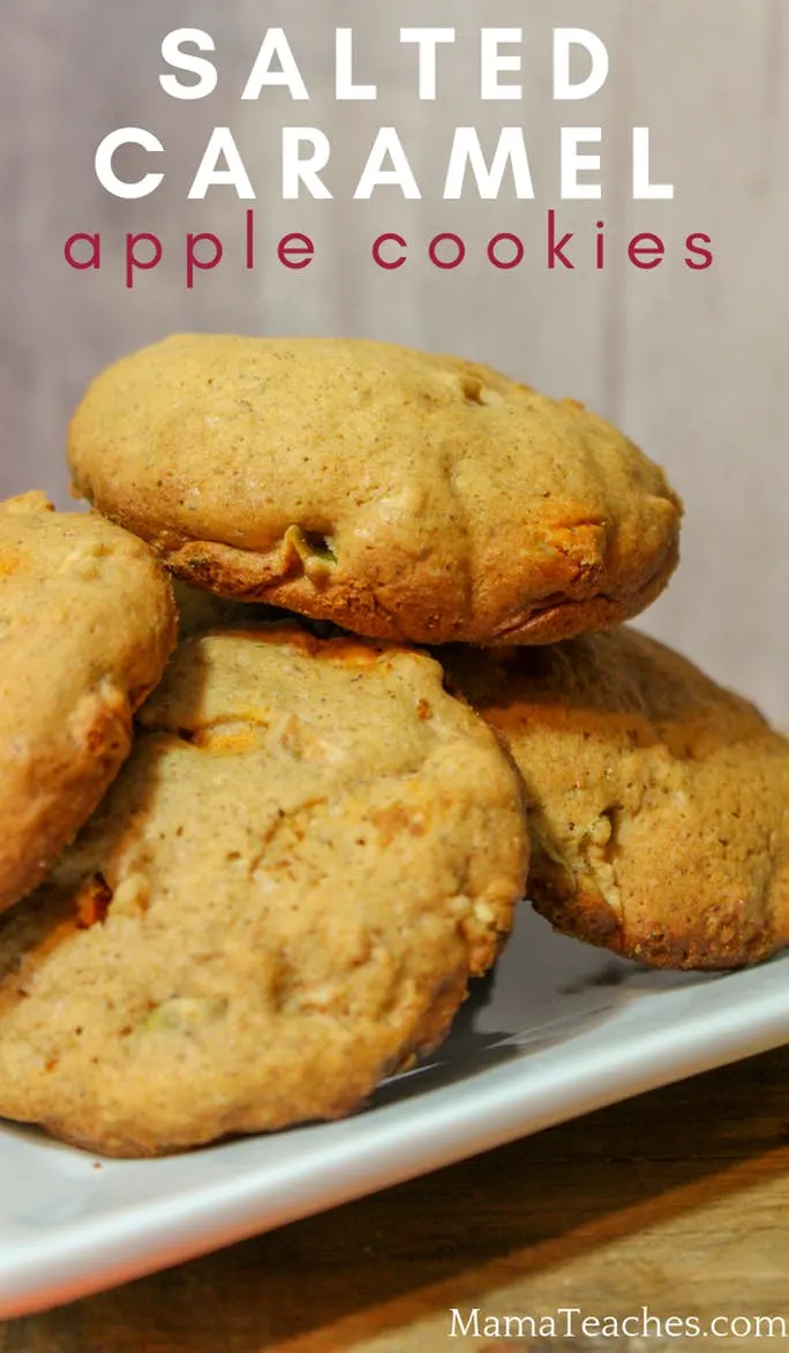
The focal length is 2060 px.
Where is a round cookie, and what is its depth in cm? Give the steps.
Pixel: (377, 486)
Opposite edges: (75, 427), (676, 550)
Size in pixels = √((676 - 75)² + (550 - 427)²) = 613 px
Real size ≈ 6.8 cm
Distance = focal length × real size / size in pixels = 2060 × 6.8 / 613 = 22.9 cm
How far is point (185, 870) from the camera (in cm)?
20.7
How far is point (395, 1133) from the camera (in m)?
0.196
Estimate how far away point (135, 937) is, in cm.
20.5
